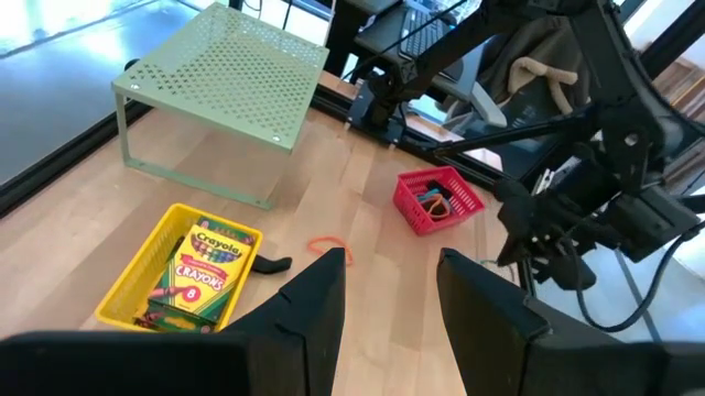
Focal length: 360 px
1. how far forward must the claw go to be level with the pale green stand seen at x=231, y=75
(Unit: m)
About 0.392 m.
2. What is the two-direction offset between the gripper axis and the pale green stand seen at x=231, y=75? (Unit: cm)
It's 17.2 cm left and 5.3 cm up.
